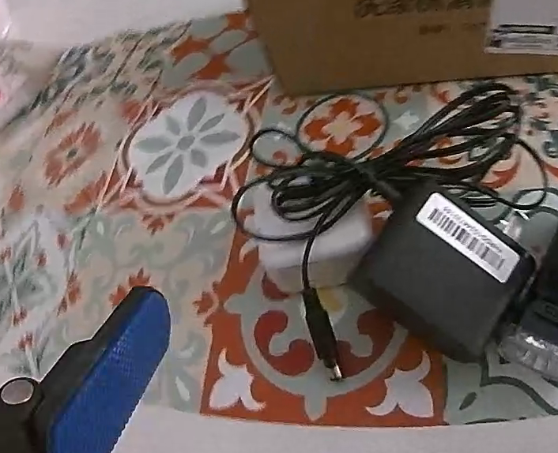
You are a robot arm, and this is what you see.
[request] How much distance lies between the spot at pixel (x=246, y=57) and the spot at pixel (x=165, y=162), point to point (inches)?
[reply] 3.8in
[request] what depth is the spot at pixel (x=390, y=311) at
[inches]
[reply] 6.3in
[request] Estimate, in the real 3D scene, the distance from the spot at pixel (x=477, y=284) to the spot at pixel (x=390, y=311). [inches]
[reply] 1.2in
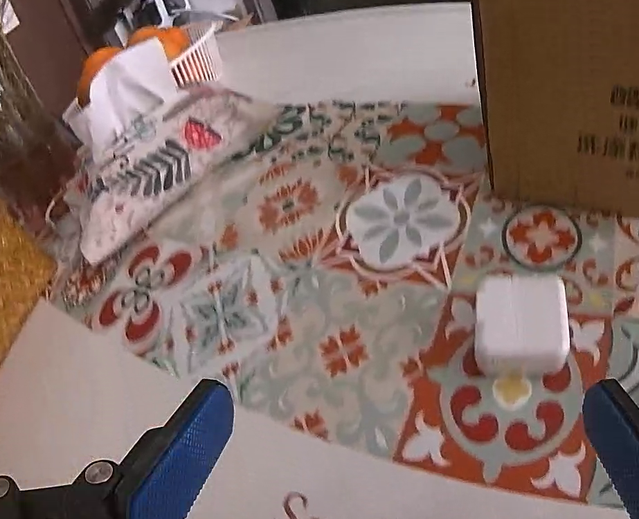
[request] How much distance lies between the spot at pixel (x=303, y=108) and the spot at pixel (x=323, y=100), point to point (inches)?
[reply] 0.9in
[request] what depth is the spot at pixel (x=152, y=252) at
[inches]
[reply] 14.1in
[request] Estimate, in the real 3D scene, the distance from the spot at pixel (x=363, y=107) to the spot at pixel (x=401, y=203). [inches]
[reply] 5.8in
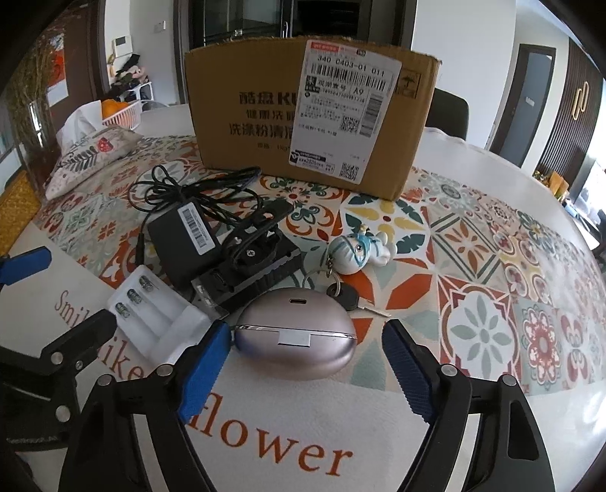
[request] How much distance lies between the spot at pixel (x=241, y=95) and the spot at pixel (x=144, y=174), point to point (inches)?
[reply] 7.5in
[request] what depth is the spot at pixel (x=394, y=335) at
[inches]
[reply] 3.9in
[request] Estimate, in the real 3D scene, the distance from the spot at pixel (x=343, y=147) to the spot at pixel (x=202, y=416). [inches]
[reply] 9.1in
